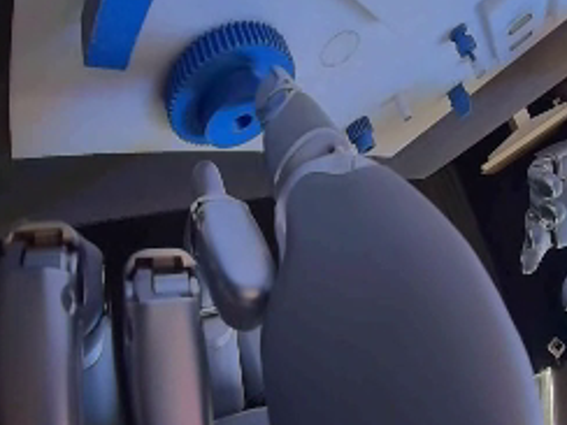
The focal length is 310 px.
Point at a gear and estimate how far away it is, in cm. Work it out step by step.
Location: (226, 84)
Opposite edges: (190, 143), (260, 21)
Apparent size = √((260 − 190)² + (143 − 21)²) = 141 px
True size ≈ 5.4 cm
Depth = focal length × true size ÷ apparent size = 310 × 5.4 ÷ 141 = 11.9 cm
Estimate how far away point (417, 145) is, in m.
0.419
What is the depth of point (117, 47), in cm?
6.6
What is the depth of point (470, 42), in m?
0.180
